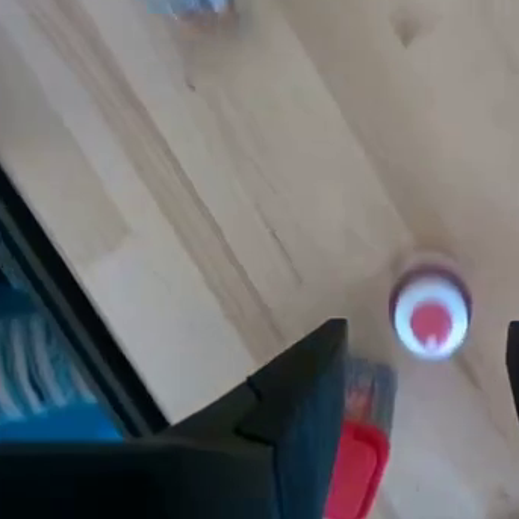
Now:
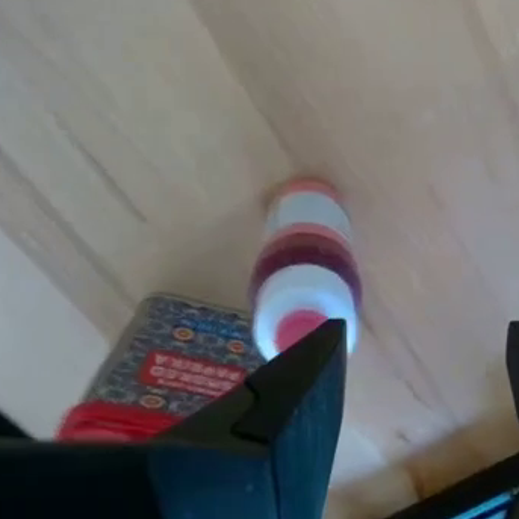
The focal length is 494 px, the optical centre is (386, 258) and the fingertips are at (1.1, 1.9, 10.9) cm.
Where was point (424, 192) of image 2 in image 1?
out of view
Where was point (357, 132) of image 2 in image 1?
[466, 215]
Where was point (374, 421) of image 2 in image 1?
[479, 478]
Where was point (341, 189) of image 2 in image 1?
[455, 259]
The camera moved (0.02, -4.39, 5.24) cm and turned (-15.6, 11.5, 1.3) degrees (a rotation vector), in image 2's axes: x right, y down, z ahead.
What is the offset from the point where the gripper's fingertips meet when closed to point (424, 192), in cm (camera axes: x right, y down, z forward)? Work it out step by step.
Same point in image 1: out of view, so can't triangulate
Depth ≈ 22.0 cm
Right of the camera = (x - centre x) × depth / focal length = (424 - 386) × 22.0 / 494 = 1.7 cm
Down from the camera = (y - centre y) × depth / focal length = (192 - 258) × 22.0 / 494 = -2.9 cm
From the fingertips = (right, down, depth) - fingertips = (1.7, -2.9, 22.0) - (1.1, 1.9, 10.9) = (0.6, -4.8, 11.1) cm
Between the fingers? no
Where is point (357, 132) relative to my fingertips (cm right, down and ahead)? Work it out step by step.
Same point in image 1: (466, 215)
Lens distortion: small
Without the rotation = (466, 215) rotated by (15.6, -11.5, -1.3) degrees = (365, 73)
Shift in y = 73 - 132 = -59 px
Pixels from centre = 73 - 258 = -185 px
Depth = (focal length × move down - pixels from centre × move ahead) / shift = (494 × (-4.39) - (-185) × 5.24) / (-59) = (-2168.66 - (-969.4)) / (-59) = -1199.26 / (-59) = 20.3 cm
Right of the camera = (x - centre x) × depth / focal length = (357 - 386) × 20.3 / 494 = -1.2 cm
Down from the camera = (y - centre y) × depth / focal length = (132 - 258) × 20.3 / 494 = -5.2 cm
From the fingertips = (right, down, depth) - fingertips = (-1.2, -5.2, 20.3) - (1.1, 1.9, 10.9) = (-2.3, -7.1, 9.4) cm
Between the fingers? no
